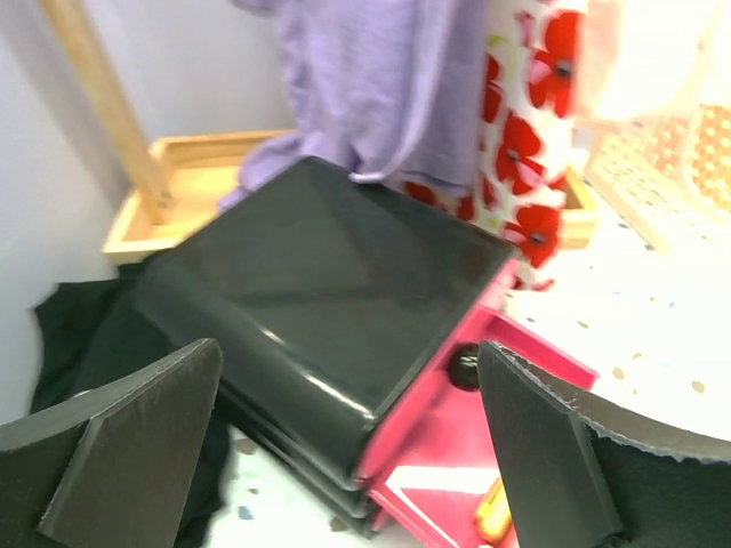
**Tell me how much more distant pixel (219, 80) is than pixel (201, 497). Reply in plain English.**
My estimate is 10.4 inches.

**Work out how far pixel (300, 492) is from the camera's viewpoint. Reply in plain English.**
About 14.5 inches.

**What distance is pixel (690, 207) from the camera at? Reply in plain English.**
Close to 22.0 inches.

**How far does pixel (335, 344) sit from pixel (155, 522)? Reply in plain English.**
I'd say 5.9 inches.

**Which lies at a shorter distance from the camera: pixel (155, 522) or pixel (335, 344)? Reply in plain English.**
That's pixel (155, 522).

